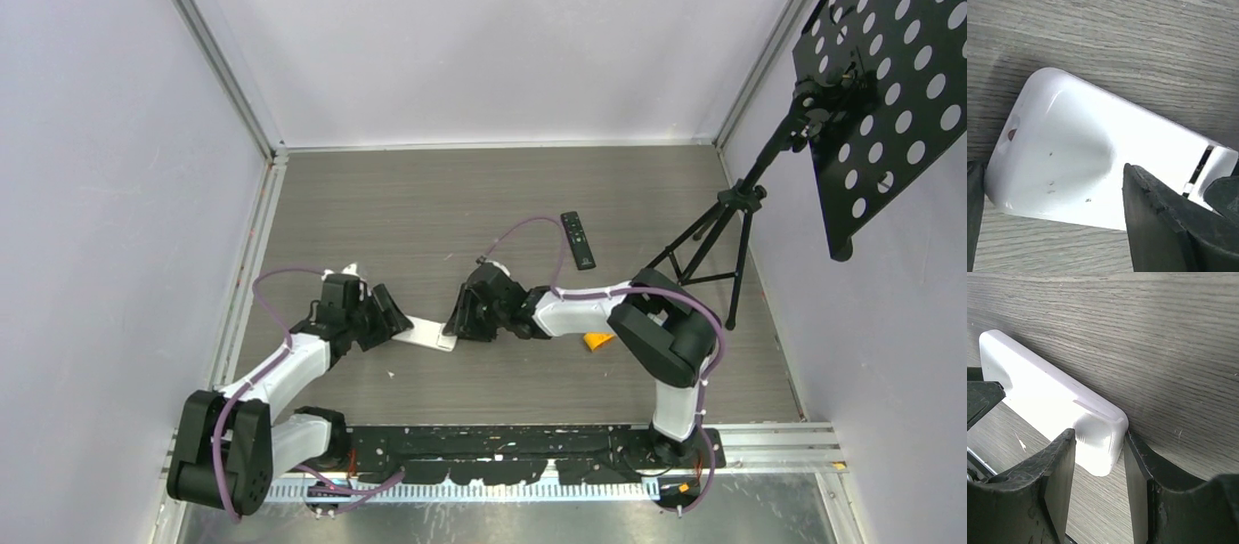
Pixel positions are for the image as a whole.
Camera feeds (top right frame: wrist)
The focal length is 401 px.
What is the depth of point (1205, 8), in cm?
18.4
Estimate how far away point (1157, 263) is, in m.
0.096
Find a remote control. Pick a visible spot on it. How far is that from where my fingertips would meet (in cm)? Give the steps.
Where the fingertips would meet: pixel (1049, 170), depth ~ 14.9 cm
Remote control: pixel (1082, 148), depth ~ 14.9 cm
Forward = object depth - fingertip depth = 14.9 - 14.9 = 0.0 cm
Right of the fingertips ~ 1.2 cm
Down from the fingertips ~ -0.8 cm
Straight-line distance = sqrt(forward**2 + right**2 + down**2) = sqrt(0.0**2 + 1.2**2 + (-0.8)**2) = 1.4 cm
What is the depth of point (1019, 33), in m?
0.142
